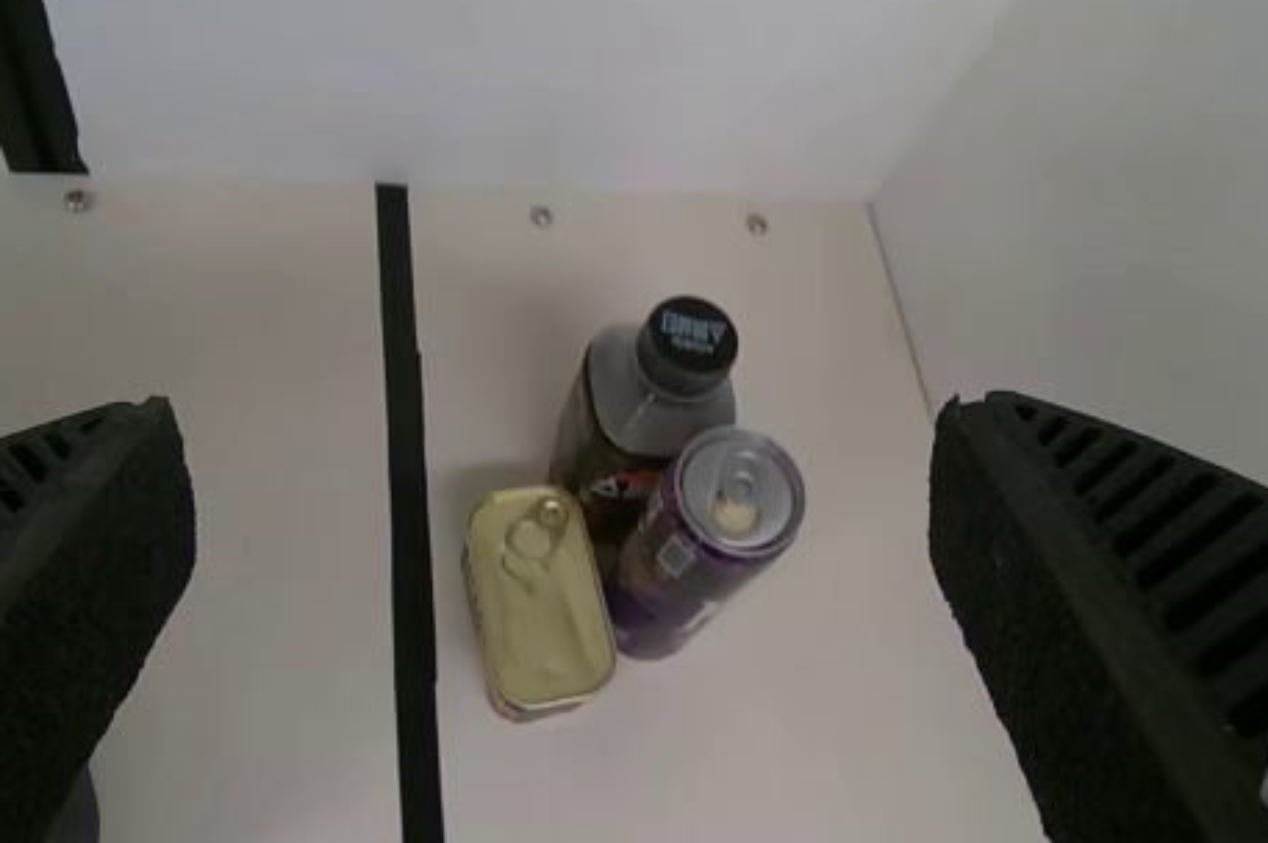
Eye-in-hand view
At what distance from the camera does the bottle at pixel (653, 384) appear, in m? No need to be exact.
Approx. 0.45 metres.
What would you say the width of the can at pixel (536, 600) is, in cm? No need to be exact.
Approx. 6 centimetres.
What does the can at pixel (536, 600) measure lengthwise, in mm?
Approx. 103 millimetres.
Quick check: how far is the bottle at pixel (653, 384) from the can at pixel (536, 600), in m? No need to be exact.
Approx. 0.12 metres.
